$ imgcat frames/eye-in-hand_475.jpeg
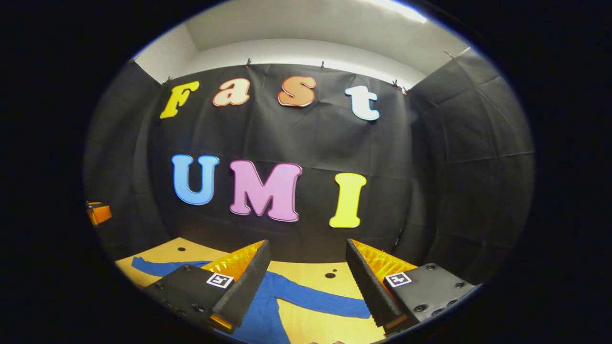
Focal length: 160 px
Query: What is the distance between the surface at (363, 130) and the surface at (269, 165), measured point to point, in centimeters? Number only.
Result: 52.6
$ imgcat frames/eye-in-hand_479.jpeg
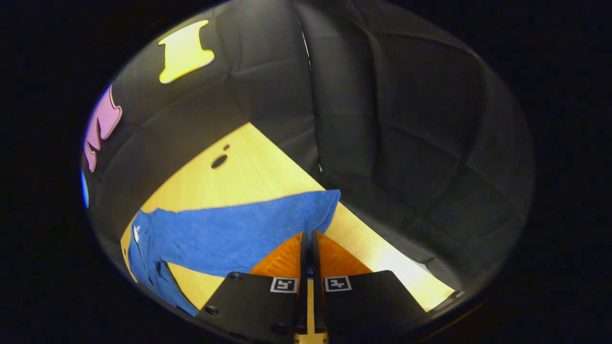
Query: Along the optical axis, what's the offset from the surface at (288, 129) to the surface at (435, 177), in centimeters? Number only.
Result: -27.0
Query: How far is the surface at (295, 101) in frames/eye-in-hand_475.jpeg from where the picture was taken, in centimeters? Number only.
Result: 71.9
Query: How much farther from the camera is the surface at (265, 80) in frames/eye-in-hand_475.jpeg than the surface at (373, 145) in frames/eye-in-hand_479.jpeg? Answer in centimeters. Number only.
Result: 23.6
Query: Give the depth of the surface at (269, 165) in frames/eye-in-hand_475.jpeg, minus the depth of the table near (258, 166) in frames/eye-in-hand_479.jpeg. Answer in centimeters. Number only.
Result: 41.8
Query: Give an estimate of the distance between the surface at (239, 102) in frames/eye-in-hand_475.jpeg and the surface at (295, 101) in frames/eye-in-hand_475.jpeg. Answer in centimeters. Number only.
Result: 31.3
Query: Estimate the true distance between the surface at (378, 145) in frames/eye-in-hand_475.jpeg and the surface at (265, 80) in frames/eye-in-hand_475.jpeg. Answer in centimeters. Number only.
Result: 77.2
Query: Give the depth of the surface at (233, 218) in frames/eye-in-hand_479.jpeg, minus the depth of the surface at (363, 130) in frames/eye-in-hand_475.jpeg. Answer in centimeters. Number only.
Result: -53.3
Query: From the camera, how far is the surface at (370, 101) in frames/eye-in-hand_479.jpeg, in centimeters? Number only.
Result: 36.9
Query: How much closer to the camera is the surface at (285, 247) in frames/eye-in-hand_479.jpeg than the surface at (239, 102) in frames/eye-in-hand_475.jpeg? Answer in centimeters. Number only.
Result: 59.4
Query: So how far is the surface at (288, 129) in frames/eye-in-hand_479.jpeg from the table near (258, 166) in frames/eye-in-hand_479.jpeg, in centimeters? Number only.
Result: 36.0
